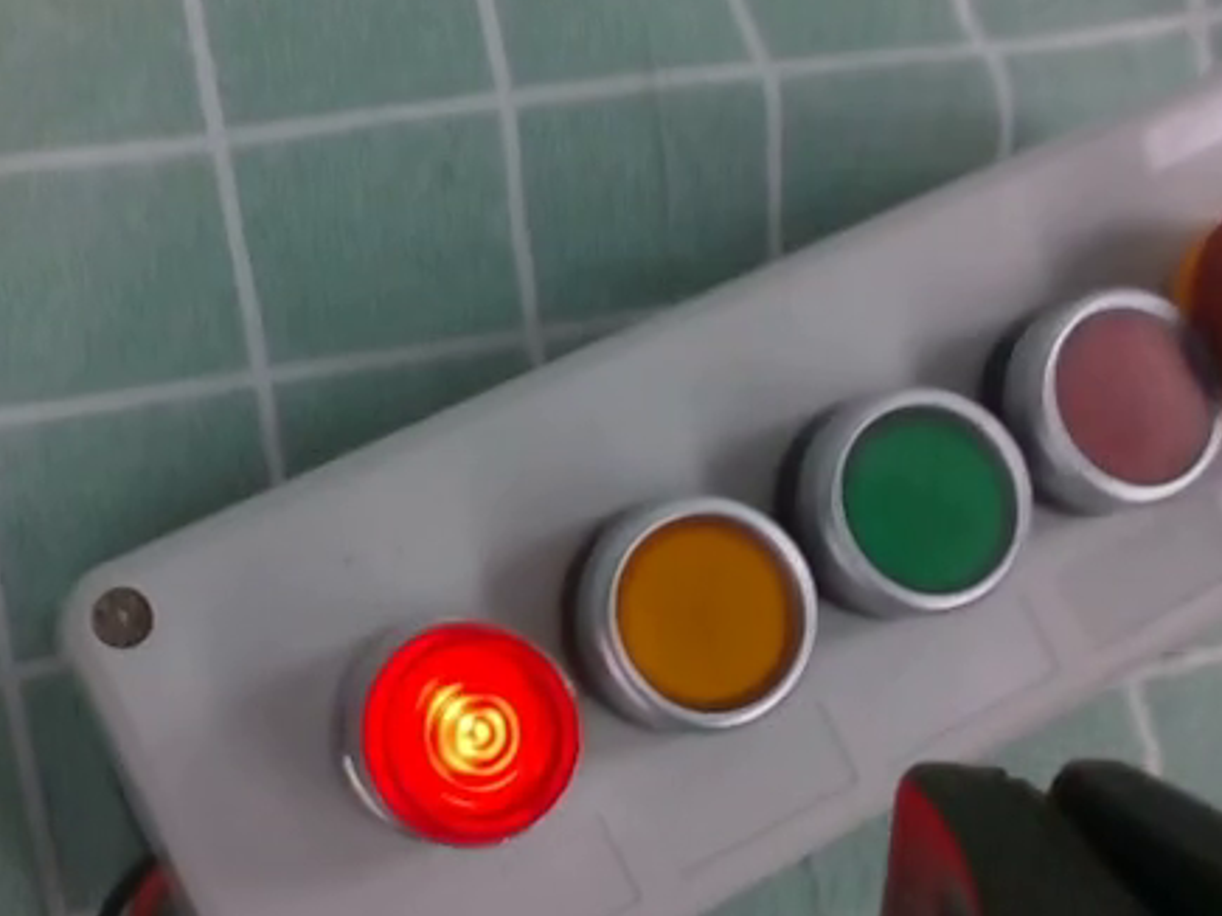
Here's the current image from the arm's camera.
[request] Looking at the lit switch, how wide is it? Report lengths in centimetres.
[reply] 2.5
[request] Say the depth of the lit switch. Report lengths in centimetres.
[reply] 18.4
